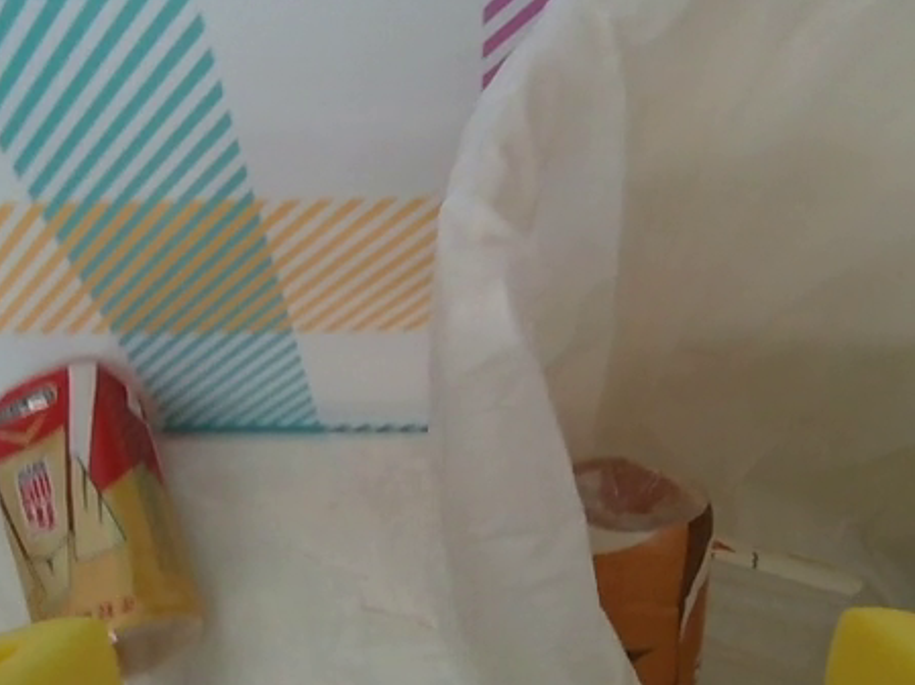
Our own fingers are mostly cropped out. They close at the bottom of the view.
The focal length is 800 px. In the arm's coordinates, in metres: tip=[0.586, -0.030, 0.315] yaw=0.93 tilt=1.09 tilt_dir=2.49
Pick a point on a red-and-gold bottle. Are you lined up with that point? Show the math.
Red-and-gold bottle: at (90, 494)
Where the gripper would land if lowered straight down: below the picture
Gap right in the picture ≈ -0.158 m
Gap up in the picture ≈ 0.130 m
Picture right, in the arm's axes = (cos(yaw), sin(yaw)) = (cos(0.93), sin(0.93)) = (0.598, 0.802)
Picture up, in the arm's axes = (-sin(yaw), cos(yaw)) = (-0.802, 0.598)
Move = gap right * picture right + gap up * picture up = -0.158 * (0.598, 0.802) + 0.130 * (-0.802, 0.598) = (-0.199, -0.049) m
Goal = tip + move = (0.586, -0.030) + (-0.199, -0.049) = (0.387, -0.079) m
Distance to move = sqrt((-0.199)^2 + (-0.049)^2) = 0.205 m
Lined up (within 0.02 m)? 0.205 >= 0.02, so no
